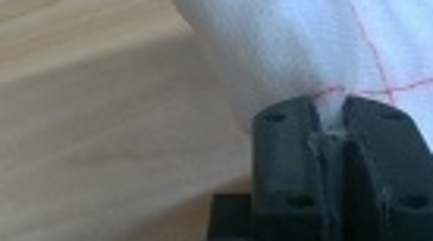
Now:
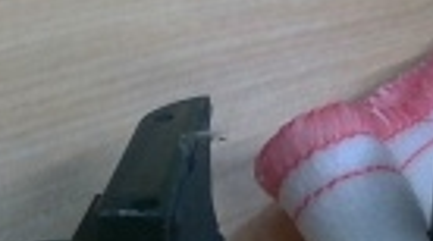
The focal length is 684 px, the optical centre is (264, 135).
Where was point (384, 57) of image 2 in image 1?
out of view
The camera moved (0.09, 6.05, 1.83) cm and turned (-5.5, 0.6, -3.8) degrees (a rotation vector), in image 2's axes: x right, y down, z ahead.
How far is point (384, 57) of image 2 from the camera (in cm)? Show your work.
Same point in image 1: out of view, so can't triangulate
Depth ≈ 15.5 cm
